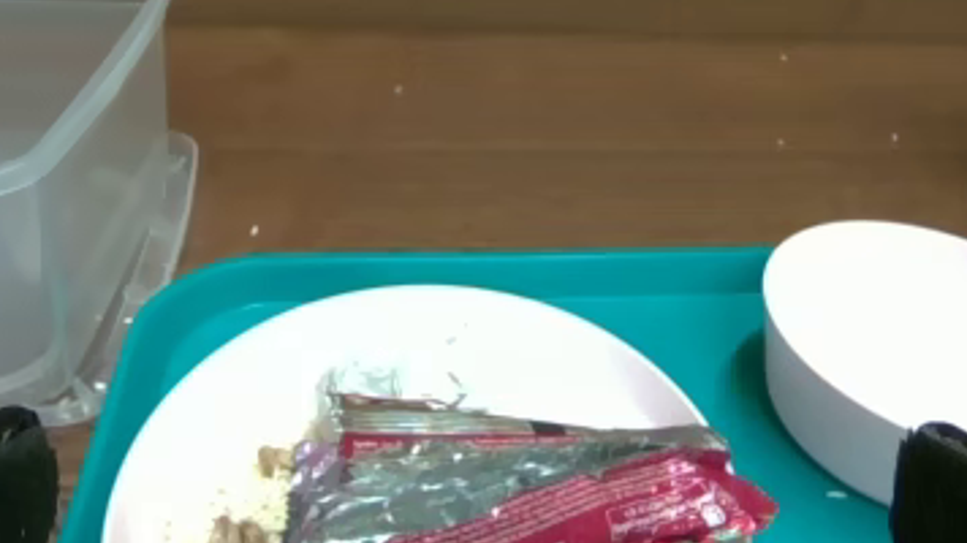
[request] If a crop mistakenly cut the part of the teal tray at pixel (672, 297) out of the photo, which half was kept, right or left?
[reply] Left
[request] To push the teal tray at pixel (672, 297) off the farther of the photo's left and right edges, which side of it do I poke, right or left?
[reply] Right
